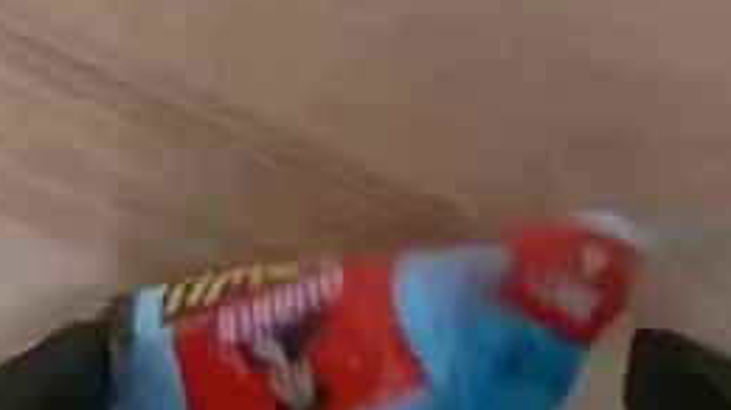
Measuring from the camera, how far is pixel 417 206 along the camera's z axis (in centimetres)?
10.4

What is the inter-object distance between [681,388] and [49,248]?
73 mm

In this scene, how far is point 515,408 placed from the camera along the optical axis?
0.099 m

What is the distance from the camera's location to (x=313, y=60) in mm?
98

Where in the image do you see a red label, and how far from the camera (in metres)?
(327, 405), 0.095 metres

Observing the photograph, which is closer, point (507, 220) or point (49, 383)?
point (49, 383)

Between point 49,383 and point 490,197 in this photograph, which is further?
point 490,197

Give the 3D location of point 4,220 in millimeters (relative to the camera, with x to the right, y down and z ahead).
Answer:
(-44, 2, 107)

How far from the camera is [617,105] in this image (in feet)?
0.327

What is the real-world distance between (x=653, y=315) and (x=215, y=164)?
0.179 feet

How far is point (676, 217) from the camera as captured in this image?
105 mm

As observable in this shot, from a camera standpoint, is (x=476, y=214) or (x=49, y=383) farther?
(x=476, y=214)

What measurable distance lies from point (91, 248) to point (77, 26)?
0.027 m

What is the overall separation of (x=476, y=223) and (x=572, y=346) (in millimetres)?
17

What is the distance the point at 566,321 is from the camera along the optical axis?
0.099m

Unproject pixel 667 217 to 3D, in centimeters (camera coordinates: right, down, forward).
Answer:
(3.4, 0.1, 10.5)

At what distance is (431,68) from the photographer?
0.099m

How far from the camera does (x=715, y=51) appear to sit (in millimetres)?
98
